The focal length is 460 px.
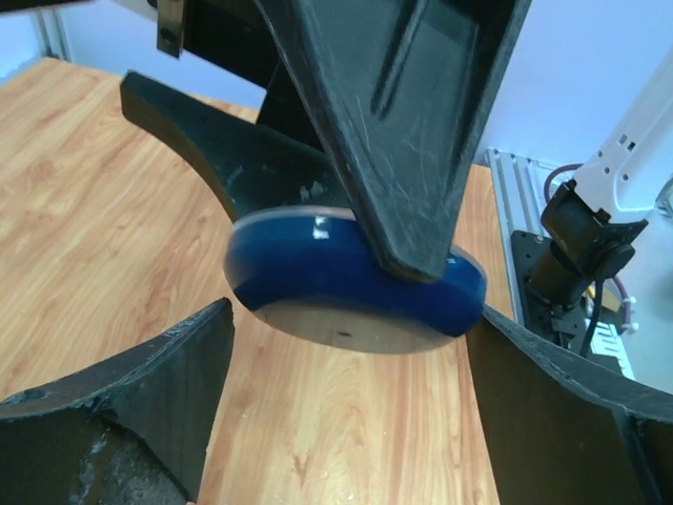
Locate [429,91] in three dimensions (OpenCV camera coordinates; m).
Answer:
(0.022, -0.037, 0.105)

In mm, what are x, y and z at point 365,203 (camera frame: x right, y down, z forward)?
(6, -10, 92)

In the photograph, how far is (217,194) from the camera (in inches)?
7.00

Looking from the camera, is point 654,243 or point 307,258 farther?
point 654,243

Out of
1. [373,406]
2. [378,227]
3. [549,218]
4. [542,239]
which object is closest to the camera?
[378,227]

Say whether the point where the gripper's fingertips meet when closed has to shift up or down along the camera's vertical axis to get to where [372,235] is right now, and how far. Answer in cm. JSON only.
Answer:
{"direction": "up", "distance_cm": 2.2}

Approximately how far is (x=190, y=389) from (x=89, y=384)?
33 mm

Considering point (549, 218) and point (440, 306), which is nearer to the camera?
point (440, 306)

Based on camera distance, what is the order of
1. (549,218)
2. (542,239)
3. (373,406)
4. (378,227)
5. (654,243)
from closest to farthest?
(378,227), (373,406), (549,218), (542,239), (654,243)

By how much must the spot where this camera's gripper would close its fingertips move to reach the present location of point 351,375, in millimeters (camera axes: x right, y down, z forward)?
(10, 95, 272)

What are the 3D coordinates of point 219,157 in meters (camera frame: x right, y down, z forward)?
(-0.044, -0.036, 0.173)

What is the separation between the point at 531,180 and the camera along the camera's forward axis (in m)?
0.720

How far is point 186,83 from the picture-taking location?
0.756 meters

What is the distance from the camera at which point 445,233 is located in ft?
0.314

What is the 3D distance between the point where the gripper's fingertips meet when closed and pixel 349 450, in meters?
0.265

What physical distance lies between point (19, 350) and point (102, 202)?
0.628 ft

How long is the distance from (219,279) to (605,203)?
0.381 m

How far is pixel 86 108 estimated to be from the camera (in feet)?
2.077

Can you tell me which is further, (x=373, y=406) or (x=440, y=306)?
(x=373, y=406)

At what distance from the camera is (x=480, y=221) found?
61.9 cm

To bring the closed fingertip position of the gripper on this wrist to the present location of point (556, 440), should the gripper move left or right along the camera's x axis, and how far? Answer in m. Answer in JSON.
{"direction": "right", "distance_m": 0.037}

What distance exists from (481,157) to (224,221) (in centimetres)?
45.4

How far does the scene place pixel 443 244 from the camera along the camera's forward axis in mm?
95

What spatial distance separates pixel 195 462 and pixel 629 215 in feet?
1.420

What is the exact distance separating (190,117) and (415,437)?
324mm

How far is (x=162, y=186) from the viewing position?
55.0 centimetres

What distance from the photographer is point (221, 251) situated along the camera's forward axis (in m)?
0.496
